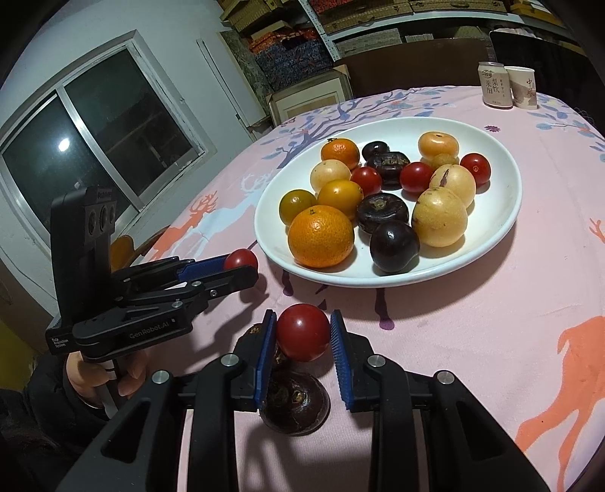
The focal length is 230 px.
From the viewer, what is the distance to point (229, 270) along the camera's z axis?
16.6 cm

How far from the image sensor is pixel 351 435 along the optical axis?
0.10m

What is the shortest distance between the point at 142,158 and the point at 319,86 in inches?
46.06

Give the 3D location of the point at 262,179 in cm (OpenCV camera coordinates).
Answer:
(-7.3, -13.7, 38.4)

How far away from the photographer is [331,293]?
17.1 centimetres

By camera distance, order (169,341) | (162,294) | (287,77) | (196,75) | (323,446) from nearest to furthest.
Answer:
(323,446) < (162,294) < (169,341) < (196,75) < (287,77)

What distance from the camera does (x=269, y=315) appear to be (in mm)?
115

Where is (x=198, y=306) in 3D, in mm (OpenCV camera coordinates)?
(-71, 33, 144)

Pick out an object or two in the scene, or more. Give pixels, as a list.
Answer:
- plate (507, 197)
- window (95, 151)

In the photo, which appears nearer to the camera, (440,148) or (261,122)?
(440,148)

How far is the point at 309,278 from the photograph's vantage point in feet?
0.46

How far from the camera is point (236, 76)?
122.5cm

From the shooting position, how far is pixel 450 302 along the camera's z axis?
0.403 feet

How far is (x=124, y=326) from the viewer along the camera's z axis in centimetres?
9.8

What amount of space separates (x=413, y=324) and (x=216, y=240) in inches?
10.43

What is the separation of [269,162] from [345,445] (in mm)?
453

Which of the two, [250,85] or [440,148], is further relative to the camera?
[250,85]

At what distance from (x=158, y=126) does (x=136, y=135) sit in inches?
6.19
